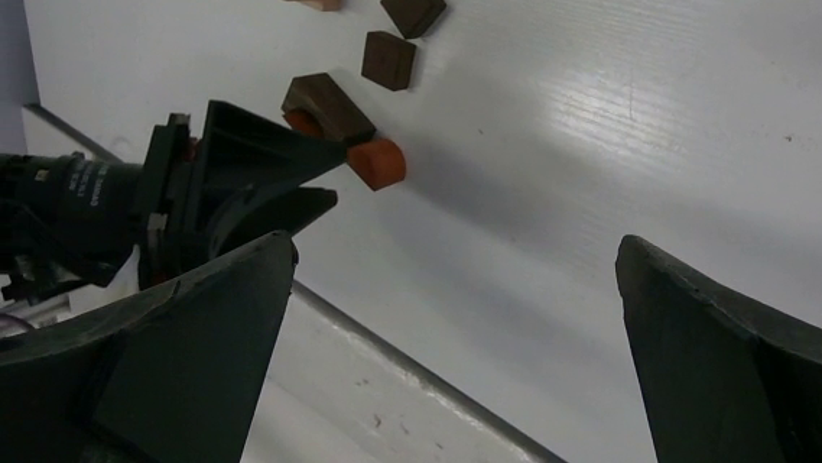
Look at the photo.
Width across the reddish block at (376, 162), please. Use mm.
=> 33 mm
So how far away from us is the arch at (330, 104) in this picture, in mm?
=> 381 mm
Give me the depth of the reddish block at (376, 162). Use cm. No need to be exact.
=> 37 cm
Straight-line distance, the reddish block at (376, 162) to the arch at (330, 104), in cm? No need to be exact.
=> 5 cm
